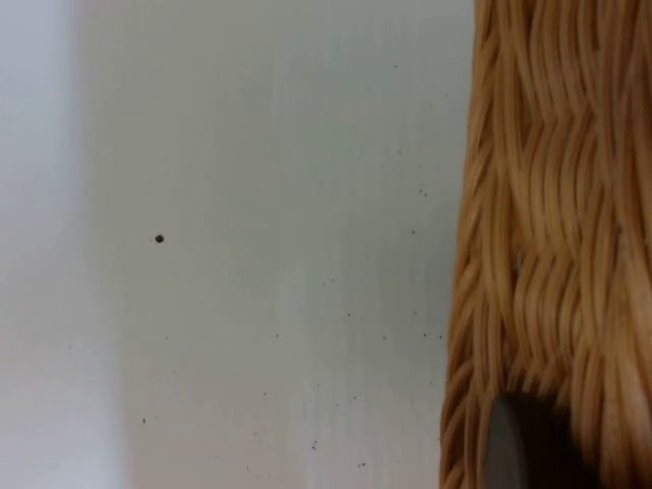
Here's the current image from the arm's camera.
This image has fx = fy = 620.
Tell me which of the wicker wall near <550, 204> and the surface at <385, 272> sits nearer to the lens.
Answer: That would be the wicker wall near <550, 204>.
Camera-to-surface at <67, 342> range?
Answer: 17.1 cm or so.
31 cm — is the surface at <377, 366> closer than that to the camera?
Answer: yes
